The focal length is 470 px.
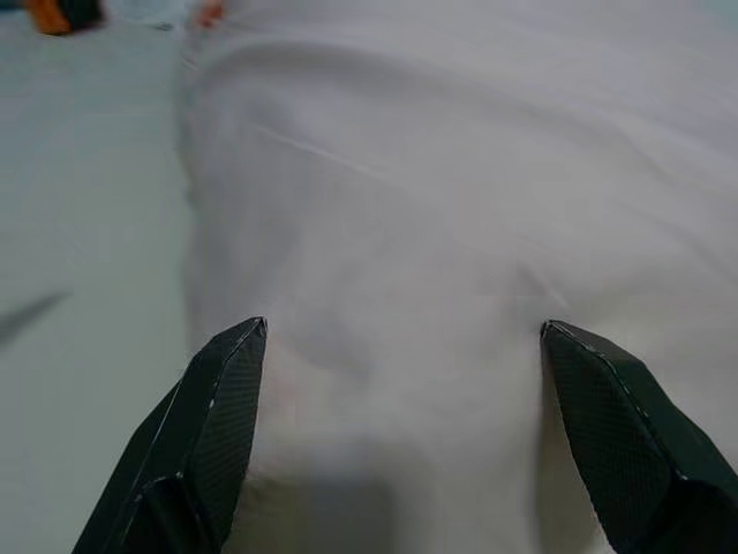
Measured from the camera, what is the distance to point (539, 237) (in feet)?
0.364

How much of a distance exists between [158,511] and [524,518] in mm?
71

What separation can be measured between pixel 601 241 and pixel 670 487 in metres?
0.059

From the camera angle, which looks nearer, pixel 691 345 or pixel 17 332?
pixel 691 345

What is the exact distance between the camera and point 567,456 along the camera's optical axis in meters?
0.098

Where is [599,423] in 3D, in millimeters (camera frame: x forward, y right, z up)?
(84, 41, -27)

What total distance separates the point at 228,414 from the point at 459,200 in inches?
2.90

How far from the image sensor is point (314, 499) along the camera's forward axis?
0.314 ft

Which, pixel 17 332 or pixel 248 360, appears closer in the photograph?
pixel 248 360

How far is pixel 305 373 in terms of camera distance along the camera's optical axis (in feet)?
0.357

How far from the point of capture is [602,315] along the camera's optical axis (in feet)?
0.354

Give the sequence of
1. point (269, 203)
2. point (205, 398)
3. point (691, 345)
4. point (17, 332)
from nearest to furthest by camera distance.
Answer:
point (205, 398) → point (691, 345) → point (269, 203) → point (17, 332)

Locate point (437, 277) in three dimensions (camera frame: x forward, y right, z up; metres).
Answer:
(0.112, 0.016, -0.002)

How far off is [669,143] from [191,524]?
13.6 centimetres

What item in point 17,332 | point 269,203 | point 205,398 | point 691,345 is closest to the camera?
point 205,398

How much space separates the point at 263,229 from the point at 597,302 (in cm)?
9.1

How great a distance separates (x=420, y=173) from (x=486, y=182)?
0.057 feet

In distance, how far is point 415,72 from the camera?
146 mm

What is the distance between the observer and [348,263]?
118 millimetres

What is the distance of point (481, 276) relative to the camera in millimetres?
110

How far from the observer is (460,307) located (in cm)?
10.8

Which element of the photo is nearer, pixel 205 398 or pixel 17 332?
pixel 205 398

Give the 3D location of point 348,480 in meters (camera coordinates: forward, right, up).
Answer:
(0.096, -0.004, -0.043)
